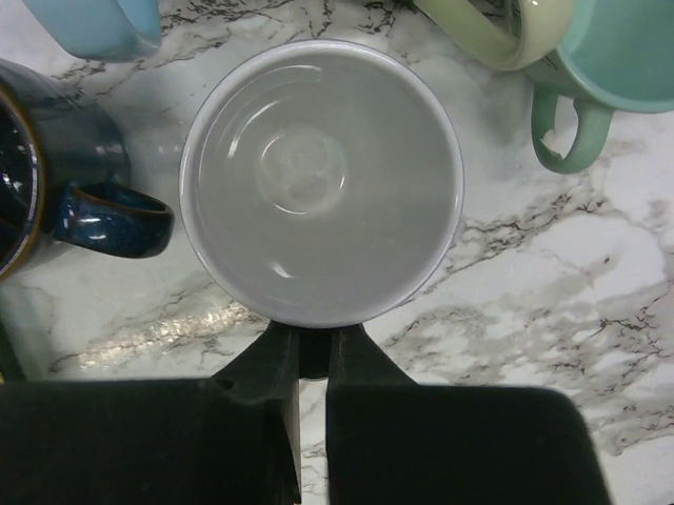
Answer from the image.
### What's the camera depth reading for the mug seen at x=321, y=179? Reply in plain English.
It's about 14.4 cm away.

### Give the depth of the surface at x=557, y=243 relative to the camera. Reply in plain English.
20.9 cm or so.

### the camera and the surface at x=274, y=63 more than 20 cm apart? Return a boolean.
false

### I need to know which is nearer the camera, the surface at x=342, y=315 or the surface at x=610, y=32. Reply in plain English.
That would be the surface at x=342, y=315.

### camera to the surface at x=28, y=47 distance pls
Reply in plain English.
Approximately 15.9 cm.

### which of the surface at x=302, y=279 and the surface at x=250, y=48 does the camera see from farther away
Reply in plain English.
The surface at x=250, y=48, by depth.

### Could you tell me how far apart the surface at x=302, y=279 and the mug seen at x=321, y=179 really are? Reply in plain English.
roughly 4.2 cm

